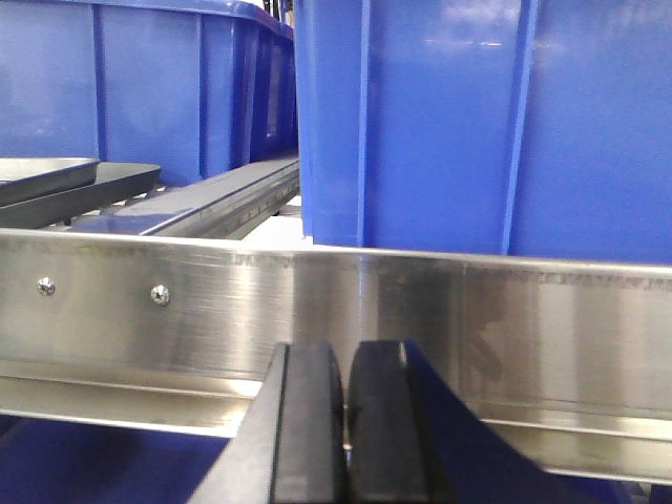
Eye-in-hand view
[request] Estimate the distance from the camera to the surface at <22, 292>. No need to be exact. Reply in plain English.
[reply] Roughly 24 centimeters from the viewpoint.
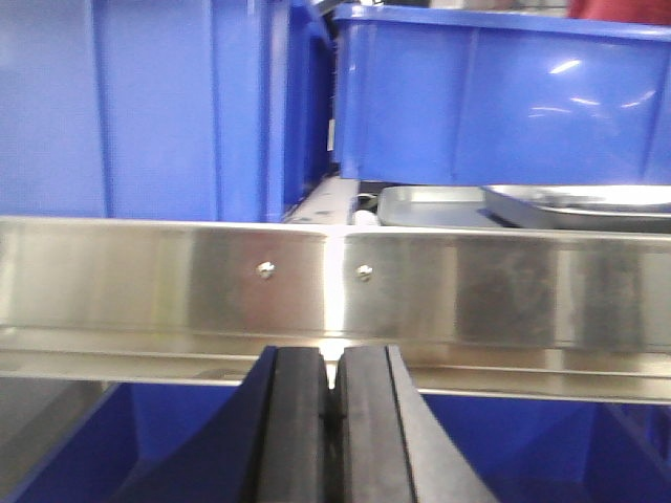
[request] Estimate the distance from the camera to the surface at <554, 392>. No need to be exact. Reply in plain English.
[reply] Roughly 30 centimeters from the viewpoint.
